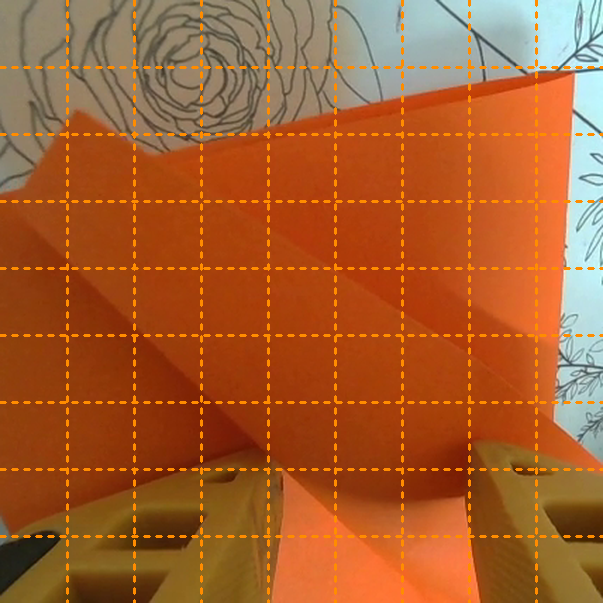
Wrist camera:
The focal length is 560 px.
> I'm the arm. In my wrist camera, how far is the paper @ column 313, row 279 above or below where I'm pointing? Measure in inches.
Up 1.5 inches.
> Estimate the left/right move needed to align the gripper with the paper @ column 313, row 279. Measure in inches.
Left 0.3 inches.
